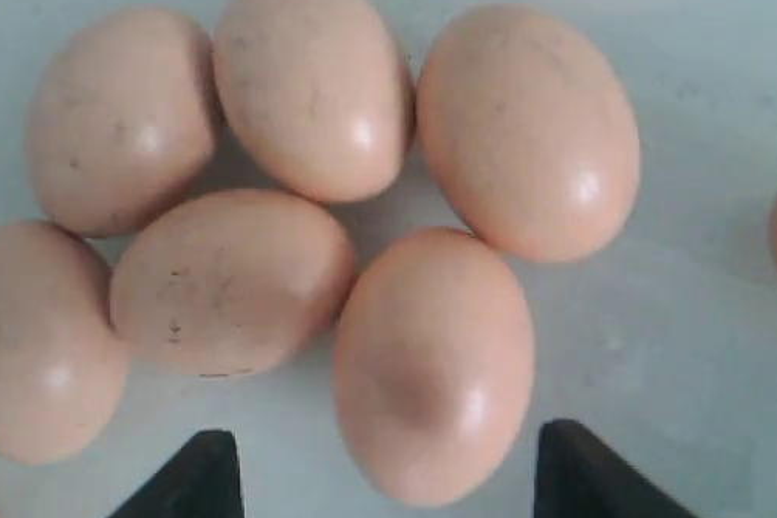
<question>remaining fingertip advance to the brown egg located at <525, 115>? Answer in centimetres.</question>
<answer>4.6 cm.</answer>
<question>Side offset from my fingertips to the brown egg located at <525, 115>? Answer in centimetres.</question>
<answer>2.7 cm to the right.</answer>
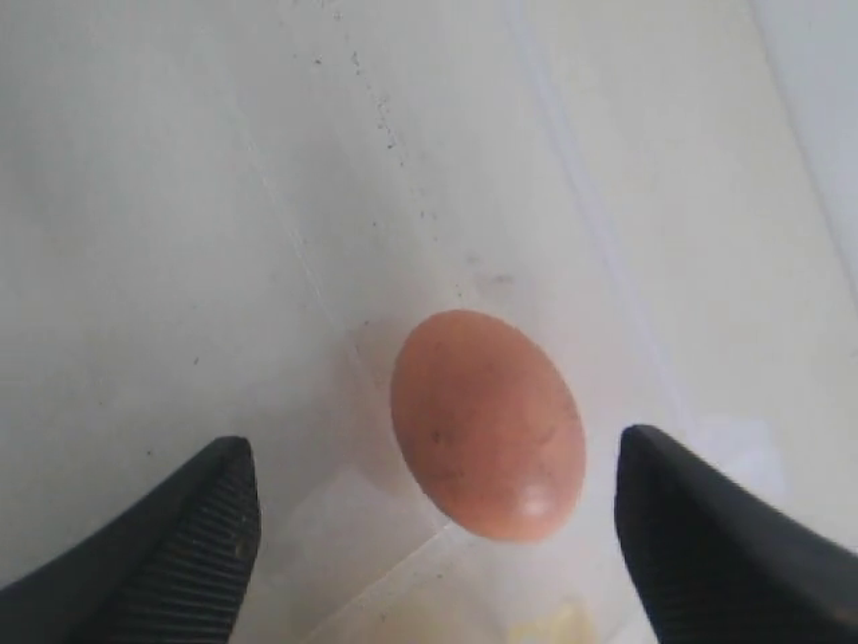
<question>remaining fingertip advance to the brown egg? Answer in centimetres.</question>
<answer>2.8 cm.</answer>
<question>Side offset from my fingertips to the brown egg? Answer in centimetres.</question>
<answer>1.2 cm to the right.</answer>
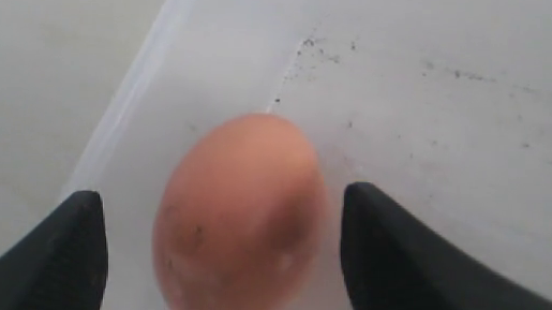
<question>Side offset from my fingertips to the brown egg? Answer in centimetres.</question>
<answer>0.5 cm to the right.</answer>
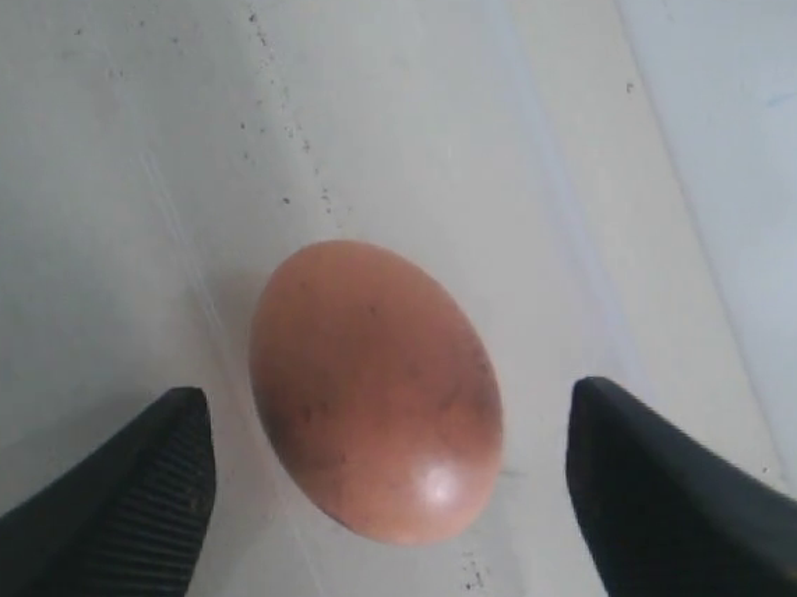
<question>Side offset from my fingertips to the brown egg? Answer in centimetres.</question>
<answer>0.2 cm to the left.</answer>
